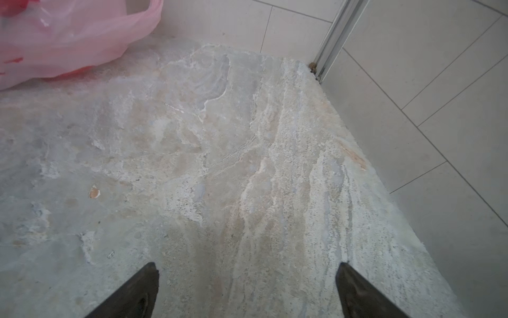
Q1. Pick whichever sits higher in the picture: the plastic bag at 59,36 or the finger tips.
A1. The plastic bag at 59,36 is higher in the picture.

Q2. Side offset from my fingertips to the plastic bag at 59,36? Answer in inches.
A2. 7 in to the left or so.

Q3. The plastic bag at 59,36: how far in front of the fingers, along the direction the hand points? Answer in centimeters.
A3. About 15 cm, forward only.

